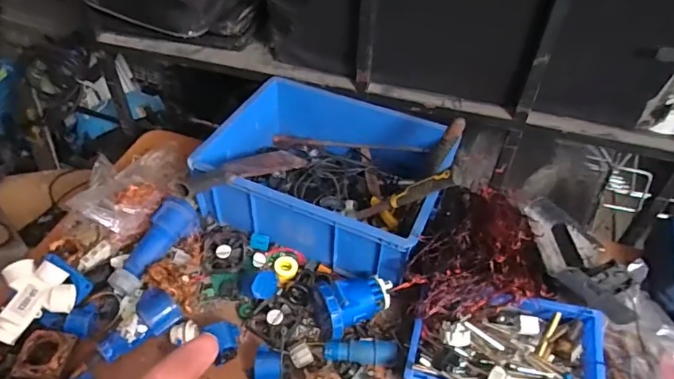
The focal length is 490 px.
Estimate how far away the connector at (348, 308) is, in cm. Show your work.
Edge pixels: (314, 300), (390, 300)
Real size ≈ 14.1 cm
Size in pixels = 390 - 314 = 76 px
Depth = focal length * real size / size in pixels = 490 * 14.1 / 76 = 90.9 cm
